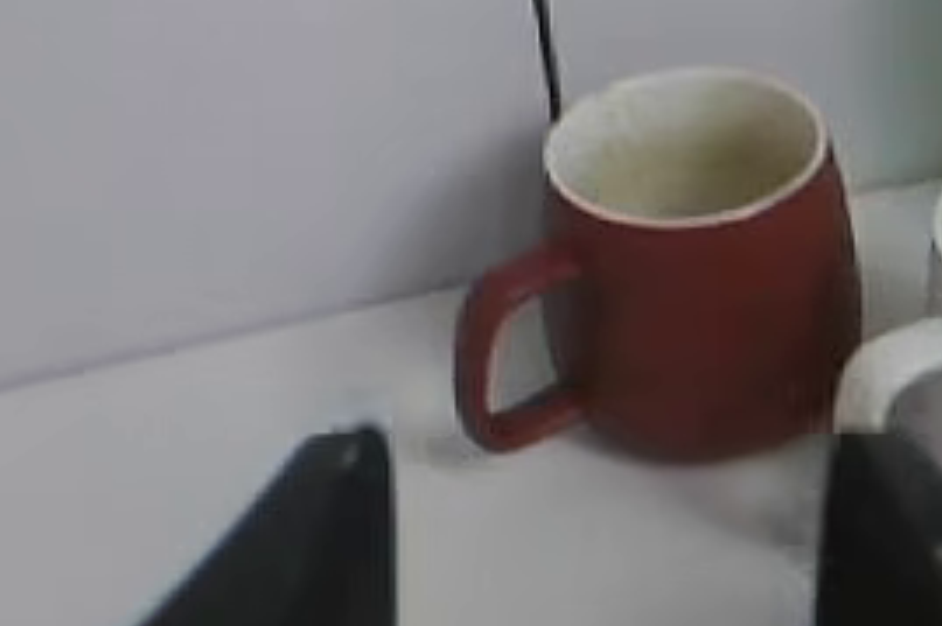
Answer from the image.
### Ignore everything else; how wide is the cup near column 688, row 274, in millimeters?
97 mm

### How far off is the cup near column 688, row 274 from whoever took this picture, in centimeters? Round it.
44 cm

